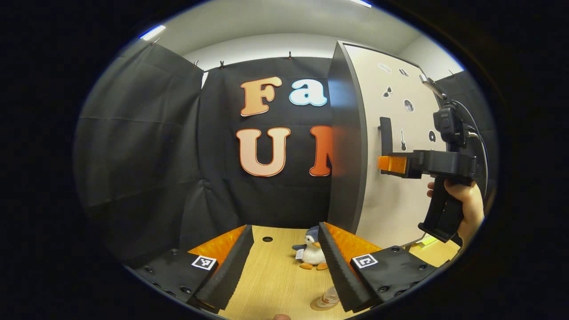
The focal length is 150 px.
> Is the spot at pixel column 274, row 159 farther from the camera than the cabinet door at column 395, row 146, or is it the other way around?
Comparing the cabinet door at column 395, row 146 and the spot at pixel column 274, row 159, the more distant object is the spot at pixel column 274, row 159.
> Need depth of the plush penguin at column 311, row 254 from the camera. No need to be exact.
From where the picture was taken, the plush penguin at column 311, row 254 is about 429 millimetres away.
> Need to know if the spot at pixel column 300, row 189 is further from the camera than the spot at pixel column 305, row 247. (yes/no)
Yes.
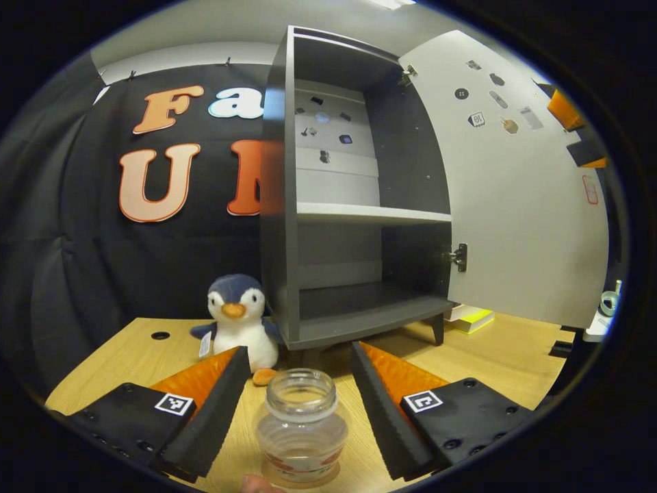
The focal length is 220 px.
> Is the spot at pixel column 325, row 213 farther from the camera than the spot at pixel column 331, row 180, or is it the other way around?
Comparing the spot at pixel column 331, row 180 and the spot at pixel column 325, row 213, the more distant object is the spot at pixel column 331, row 180.
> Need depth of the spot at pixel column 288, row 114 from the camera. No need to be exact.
From where the picture was taken, the spot at pixel column 288, row 114 is about 260 millimetres away.
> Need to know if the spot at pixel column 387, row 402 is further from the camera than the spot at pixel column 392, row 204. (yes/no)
No.
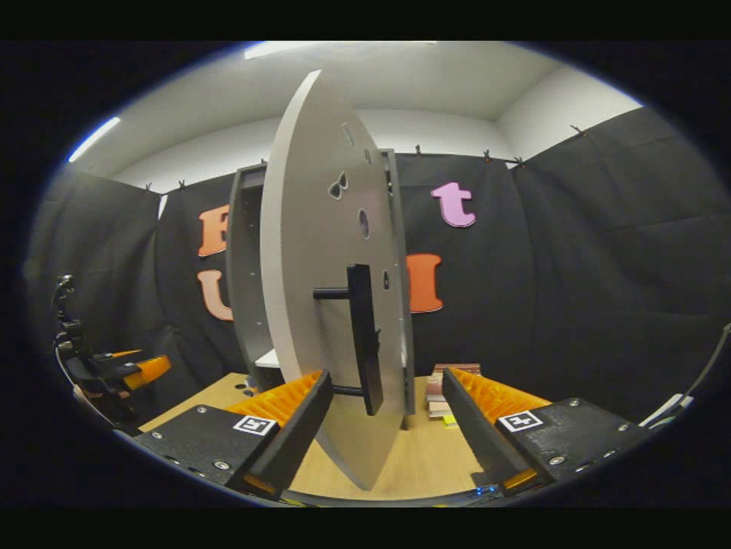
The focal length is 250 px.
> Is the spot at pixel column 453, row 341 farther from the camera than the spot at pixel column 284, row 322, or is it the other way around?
Comparing the spot at pixel column 284, row 322 and the spot at pixel column 453, row 341, the more distant object is the spot at pixel column 453, row 341.
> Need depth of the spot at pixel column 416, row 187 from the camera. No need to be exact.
From where the picture was taken, the spot at pixel column 416, row 187 is about 867 millimetres away.
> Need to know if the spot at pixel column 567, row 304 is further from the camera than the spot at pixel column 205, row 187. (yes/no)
No.
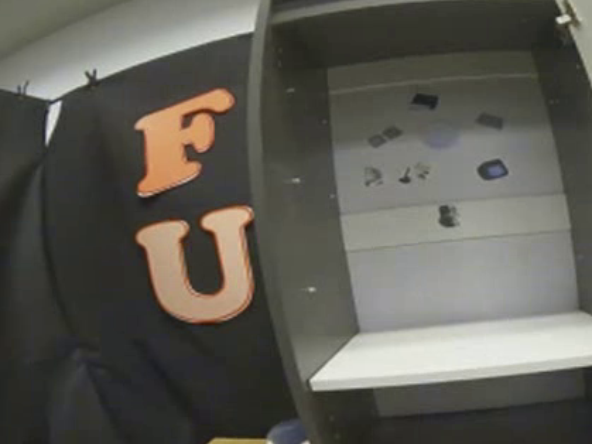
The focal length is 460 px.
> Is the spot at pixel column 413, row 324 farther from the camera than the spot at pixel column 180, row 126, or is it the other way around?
Comparing the spot at pixel column 180, row 126 and the spot at pixel column 413, row 324, the more distant object is the spot at pixel column 180, row 126.
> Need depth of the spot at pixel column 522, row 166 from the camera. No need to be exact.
From where the picture was taken, the spot at pixel column 522, row 166 is about 711 millimetres away.
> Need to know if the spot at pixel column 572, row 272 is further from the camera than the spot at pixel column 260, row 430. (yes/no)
No.
